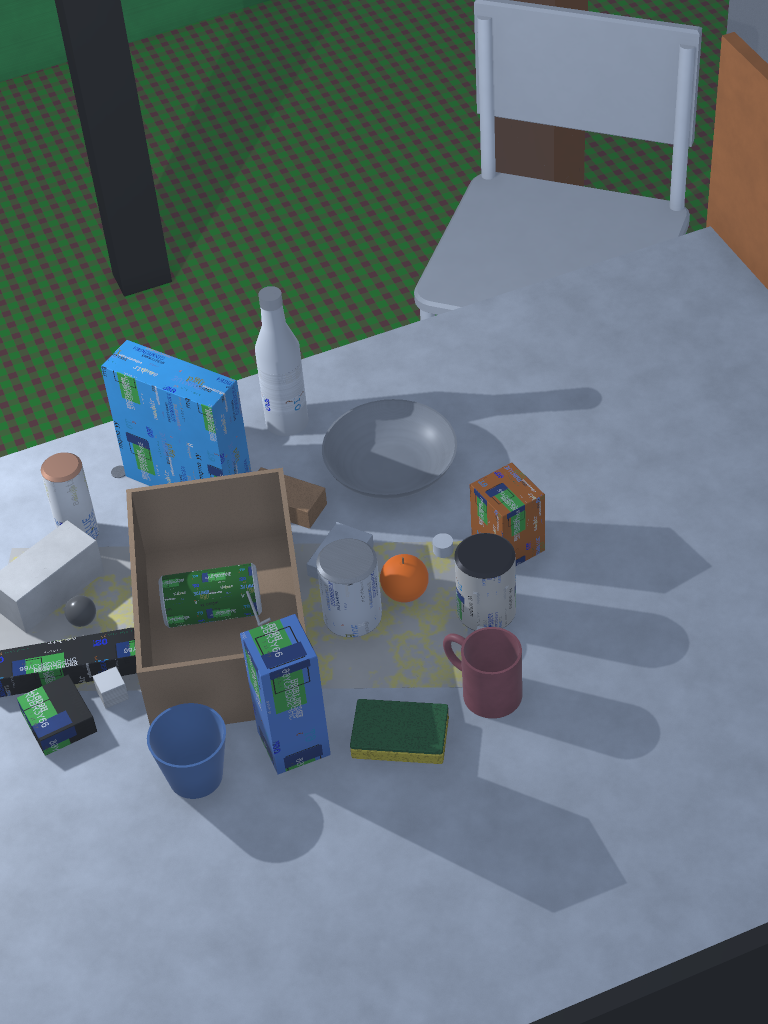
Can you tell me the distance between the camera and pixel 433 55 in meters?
4.840

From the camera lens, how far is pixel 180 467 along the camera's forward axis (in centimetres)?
247.5

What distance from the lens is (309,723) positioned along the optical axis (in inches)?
85.19

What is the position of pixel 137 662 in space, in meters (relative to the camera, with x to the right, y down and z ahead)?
(-0.286, 0.175, 2.182)

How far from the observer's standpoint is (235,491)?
239.7 centimetres

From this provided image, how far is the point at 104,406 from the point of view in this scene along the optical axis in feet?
13.134

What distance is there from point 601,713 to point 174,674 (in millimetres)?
509

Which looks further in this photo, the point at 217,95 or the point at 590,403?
the point at 217,95

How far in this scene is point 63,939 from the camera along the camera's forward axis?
6.801 ft

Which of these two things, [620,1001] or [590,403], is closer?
[620,1001]

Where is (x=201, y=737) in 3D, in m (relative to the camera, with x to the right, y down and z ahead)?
(-0.215, 0.266, 2.212)

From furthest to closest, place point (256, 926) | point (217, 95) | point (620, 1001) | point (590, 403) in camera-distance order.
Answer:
1. point (217, 95)
2. point (590, 403)
3. point (256, 926)
4. point (620, 1001)

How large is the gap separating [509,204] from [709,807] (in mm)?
1783

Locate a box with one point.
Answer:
[286, 693]

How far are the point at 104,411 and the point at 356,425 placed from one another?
5.022 feet

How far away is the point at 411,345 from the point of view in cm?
271.1

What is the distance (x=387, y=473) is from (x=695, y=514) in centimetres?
41.3

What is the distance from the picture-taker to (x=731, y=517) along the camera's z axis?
2.444 metres
